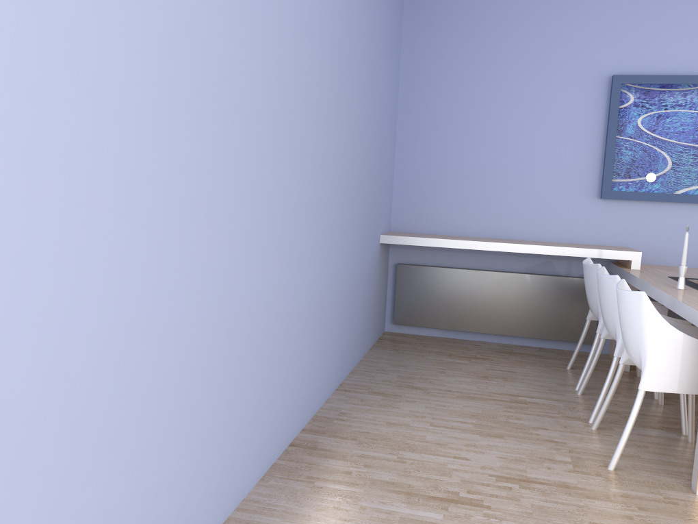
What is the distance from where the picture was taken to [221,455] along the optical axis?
2029mm

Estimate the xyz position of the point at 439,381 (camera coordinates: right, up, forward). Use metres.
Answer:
(0.57, -0.75, 3.81)

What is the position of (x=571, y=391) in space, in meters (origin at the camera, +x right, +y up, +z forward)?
(1.37, -0.80, 3.74)

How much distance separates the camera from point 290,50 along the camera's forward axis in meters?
2.38

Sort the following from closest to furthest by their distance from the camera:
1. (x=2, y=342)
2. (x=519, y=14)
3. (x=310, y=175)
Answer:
(x=2, y=342)
(x=310, y=175)
(x=519, y=14)

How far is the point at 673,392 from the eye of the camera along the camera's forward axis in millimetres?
2590

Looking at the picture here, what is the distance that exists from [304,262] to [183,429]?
116 cm

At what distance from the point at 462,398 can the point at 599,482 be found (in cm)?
105

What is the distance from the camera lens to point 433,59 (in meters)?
4.80

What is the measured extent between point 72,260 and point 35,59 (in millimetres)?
388

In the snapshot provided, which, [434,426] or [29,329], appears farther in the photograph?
[434,426]

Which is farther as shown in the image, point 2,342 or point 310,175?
point 310,175

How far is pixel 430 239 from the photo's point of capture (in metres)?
4.49

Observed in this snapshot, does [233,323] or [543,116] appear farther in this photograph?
[543,116]

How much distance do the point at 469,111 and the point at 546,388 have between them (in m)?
2.23

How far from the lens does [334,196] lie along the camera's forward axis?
10.5 ft

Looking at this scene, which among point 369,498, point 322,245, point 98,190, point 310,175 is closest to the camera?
point 98,190

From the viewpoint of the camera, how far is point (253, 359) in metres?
2.25

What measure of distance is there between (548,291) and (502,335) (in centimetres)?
51

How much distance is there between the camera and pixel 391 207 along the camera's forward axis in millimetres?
4949

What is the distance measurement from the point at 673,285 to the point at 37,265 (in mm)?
3329

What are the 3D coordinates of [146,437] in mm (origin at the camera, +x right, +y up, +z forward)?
(-521, -450, 1560)

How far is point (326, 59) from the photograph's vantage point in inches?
113
